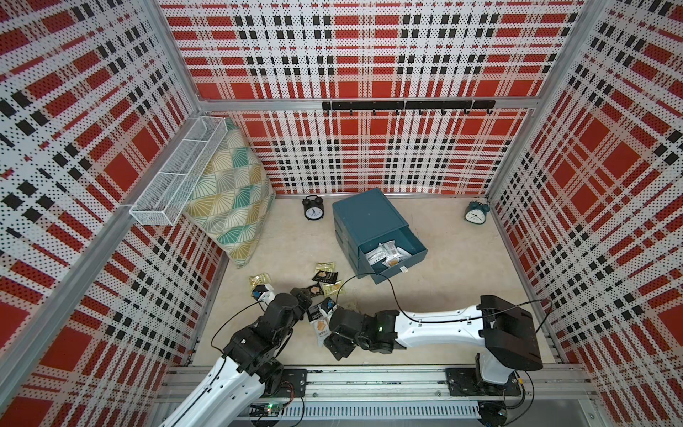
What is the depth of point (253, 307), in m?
0.685
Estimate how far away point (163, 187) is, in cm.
71.8
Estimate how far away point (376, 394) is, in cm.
74.3
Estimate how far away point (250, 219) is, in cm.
95.8
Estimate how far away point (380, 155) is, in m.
1.129
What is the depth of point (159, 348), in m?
0.747
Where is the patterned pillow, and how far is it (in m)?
(231, 206), 0.873 m
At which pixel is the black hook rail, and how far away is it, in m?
(373, 106), 0.900 m
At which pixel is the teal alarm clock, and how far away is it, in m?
(476, 212), 1.093 m
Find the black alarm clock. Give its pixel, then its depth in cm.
(314, 209), 111.1 cm
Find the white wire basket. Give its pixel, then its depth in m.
(163, 202), 0.699 m
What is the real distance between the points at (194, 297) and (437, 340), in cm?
82.8
